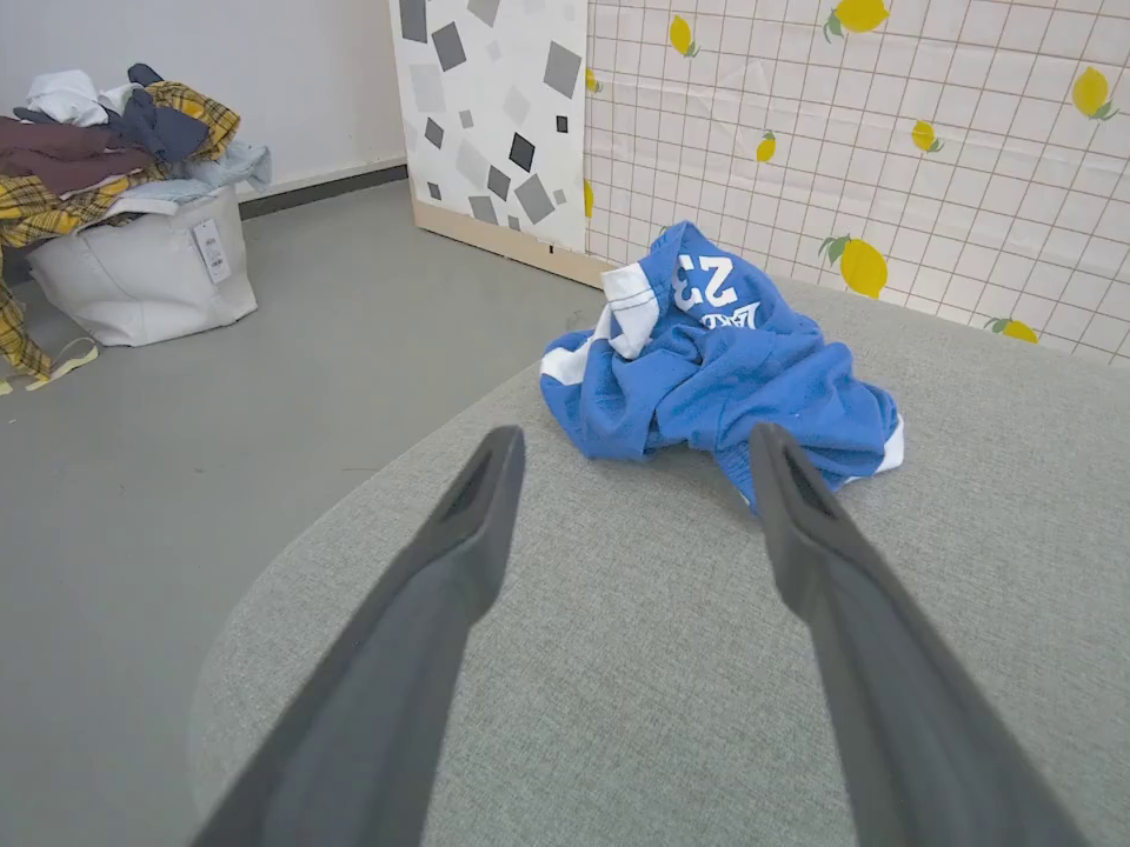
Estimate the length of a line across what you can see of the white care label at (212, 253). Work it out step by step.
Real size ≈ 11.2 cm
Opposite edges: (201, 221), (222, 281)
Size in pixels = sqrt((222 - 201)^2 + (281 - 221)^2) = 64 px
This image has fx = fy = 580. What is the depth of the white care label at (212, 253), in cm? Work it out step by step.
Distance = focal length * real size / size in pixels = 580 * 11.2 / 64 = 101.5 cm
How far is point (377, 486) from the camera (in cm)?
32.3
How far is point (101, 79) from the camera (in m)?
1.181
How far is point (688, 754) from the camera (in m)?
0.198
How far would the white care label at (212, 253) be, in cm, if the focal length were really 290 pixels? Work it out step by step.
Distance = focal length * real size / size in pixels = 290 * 11.2 / 64 = 50.8 cm
